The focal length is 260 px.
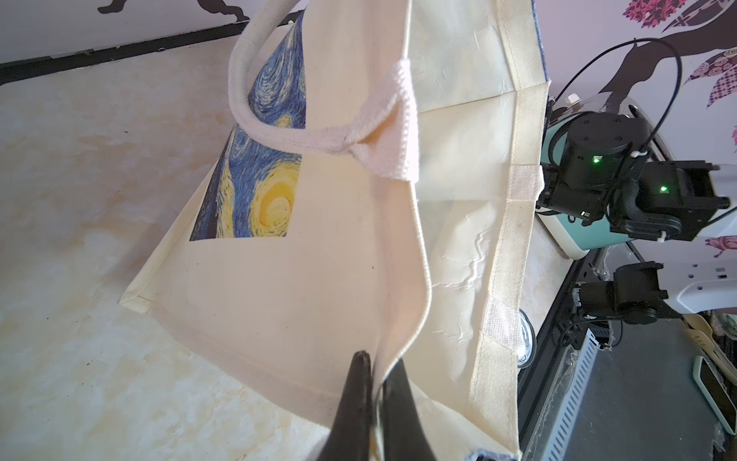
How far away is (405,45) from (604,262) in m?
0.774

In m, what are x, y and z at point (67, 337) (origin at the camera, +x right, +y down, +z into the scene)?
(-0.288, 0.103, 0.244)

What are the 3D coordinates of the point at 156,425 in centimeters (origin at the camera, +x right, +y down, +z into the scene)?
(-20.9, 18.6, 25.1)

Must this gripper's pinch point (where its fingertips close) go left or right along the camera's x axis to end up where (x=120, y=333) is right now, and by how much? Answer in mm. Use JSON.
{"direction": "left", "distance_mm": 252}

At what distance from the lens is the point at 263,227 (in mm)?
147

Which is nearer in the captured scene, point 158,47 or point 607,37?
point 158,47

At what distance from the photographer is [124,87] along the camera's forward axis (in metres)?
0.327

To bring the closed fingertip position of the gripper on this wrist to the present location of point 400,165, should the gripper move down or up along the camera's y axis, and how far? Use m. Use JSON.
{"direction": "up", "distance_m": 0.065}

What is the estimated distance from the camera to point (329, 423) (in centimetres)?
9.9

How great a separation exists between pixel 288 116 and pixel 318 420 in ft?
0.461

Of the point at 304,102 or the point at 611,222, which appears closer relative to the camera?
the point at 304,102

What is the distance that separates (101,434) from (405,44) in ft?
1.251

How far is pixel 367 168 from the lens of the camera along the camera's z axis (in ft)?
0.265

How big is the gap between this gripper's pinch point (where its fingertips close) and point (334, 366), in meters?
0.017

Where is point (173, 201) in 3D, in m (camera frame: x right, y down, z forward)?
(-0.239, -0.023, 0.312)

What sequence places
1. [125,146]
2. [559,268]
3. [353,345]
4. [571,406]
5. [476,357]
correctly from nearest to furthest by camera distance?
[353,345], [476,357], [125,146], [571,406], [559,268]

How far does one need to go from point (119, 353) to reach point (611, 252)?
929 millimetres

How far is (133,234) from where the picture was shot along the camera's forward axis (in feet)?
0.942

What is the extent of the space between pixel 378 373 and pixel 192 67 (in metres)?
0.466

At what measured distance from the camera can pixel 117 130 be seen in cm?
31.1

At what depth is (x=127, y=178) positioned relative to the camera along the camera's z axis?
0.984 ft

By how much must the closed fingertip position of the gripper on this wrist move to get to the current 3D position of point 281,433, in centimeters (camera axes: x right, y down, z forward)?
(-9.9, 17.0, 19.1)

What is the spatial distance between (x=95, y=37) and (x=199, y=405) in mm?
449

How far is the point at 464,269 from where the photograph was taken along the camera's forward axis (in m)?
0.257

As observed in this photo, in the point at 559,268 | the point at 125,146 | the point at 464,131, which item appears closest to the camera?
the point at 464,131

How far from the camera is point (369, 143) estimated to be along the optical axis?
82 mm

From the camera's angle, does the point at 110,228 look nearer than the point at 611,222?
Yes
